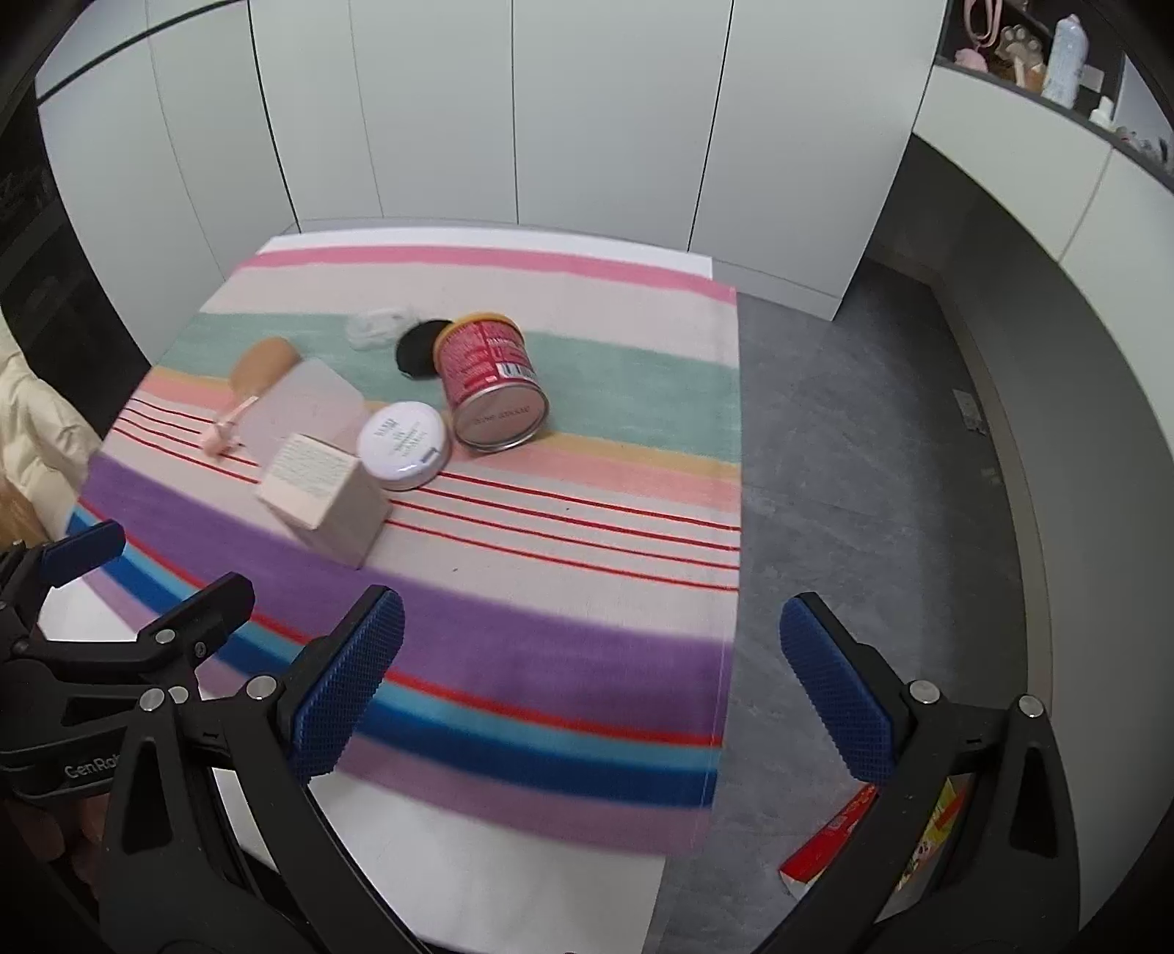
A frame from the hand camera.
- Along the horizontal axis of the image, is the can seen at x=495, y=395 left or right of the small carton seen at x=315, y=488?
- Right.
- Is the width of the can seen at x=495, y=395 larger than 1 in? (yes/no)
- Yes.
